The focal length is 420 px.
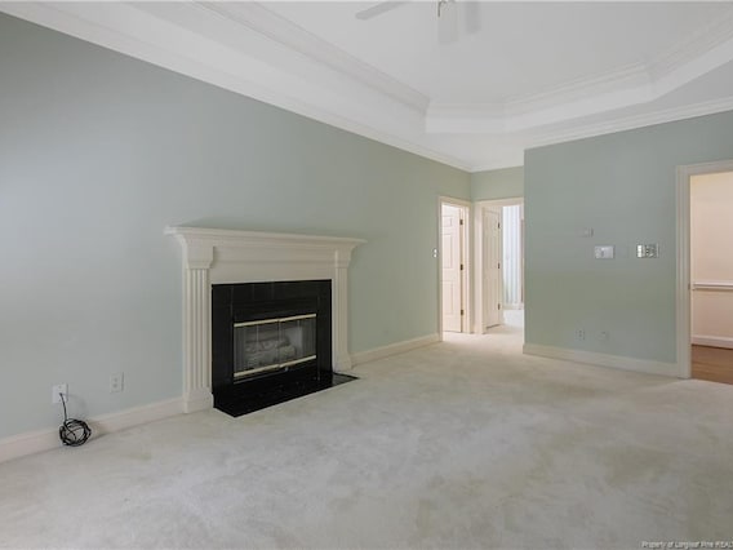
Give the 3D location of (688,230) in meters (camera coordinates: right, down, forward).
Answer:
(3.15, -0.44, 4.08)

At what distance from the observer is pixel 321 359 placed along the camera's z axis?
4228 mm

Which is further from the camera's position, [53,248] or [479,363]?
[479,363]

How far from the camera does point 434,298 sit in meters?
5.77

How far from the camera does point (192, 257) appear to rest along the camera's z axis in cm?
311

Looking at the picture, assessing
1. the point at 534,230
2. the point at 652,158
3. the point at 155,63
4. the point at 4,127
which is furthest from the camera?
the point at 534,230

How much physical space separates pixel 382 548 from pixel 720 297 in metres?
6.10

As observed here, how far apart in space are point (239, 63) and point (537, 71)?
2.62 meters

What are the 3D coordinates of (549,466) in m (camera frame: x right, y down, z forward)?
(1.01, 1.06, 2.30)

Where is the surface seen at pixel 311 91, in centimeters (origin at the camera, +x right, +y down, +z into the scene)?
(-47, -159, 362)

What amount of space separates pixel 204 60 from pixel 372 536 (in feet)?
10.6

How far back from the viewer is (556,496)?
6.57 ft

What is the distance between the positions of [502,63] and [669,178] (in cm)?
209

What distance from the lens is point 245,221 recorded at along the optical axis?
3554mm

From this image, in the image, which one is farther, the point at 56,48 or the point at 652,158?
the point at 652,158

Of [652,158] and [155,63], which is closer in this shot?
[155,63]

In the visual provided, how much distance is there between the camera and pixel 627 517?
1.85 m

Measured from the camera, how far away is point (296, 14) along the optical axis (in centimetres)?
287

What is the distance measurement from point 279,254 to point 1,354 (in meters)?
1.99

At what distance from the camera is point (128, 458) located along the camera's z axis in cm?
242

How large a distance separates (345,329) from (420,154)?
2.55 m

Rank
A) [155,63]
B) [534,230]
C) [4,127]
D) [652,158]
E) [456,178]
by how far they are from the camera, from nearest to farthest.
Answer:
[4,127]
[155,63]
[652,158]
[534,230]
[456,178]

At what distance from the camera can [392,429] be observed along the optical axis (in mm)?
2837
